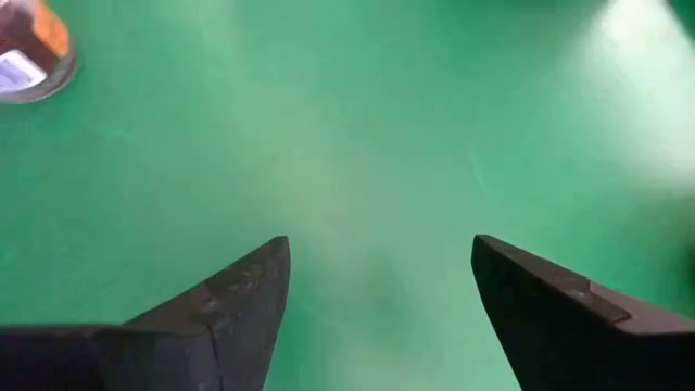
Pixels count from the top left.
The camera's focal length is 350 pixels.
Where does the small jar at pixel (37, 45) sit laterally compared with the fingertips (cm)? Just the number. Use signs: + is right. -12.5
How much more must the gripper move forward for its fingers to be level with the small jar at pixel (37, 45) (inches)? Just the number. 1.7
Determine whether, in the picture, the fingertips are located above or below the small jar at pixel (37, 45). below
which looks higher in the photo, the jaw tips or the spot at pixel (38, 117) the spot at pixel (38, 117)
